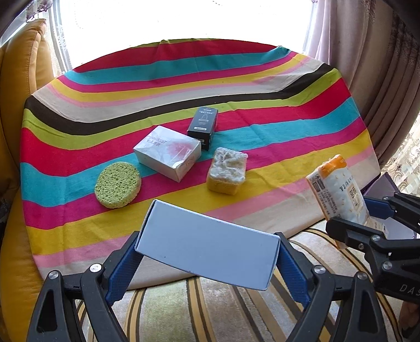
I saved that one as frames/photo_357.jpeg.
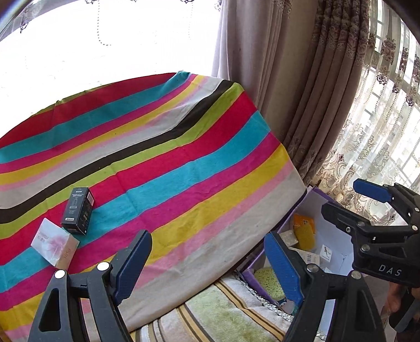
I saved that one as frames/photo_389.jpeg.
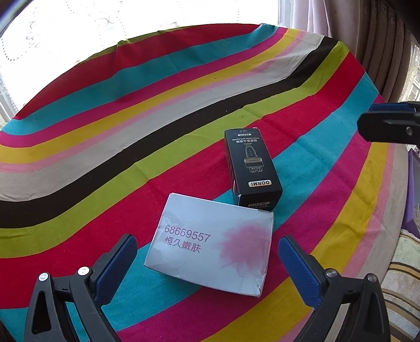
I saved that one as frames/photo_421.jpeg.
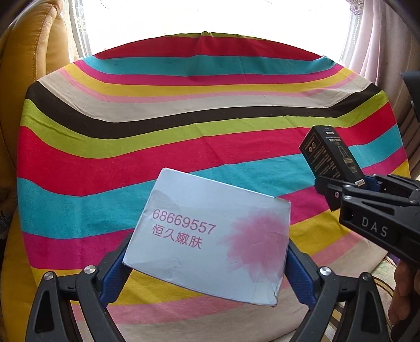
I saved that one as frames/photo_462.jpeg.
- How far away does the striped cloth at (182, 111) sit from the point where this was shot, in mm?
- It's about 328 millimetres away.
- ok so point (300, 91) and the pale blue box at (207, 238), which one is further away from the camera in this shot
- Point (300, 91) is the farther one.
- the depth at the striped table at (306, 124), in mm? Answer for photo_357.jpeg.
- The striped table at (306, 124) sits about 378 millimetres away.
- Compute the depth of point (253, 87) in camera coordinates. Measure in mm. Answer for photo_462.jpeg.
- Roughly 424 millimetres from the viewpoint.
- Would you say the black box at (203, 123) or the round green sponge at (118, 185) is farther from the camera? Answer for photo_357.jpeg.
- The black box is deeper.
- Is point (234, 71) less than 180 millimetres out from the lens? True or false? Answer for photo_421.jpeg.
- False
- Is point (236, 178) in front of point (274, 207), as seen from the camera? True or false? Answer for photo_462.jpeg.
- False
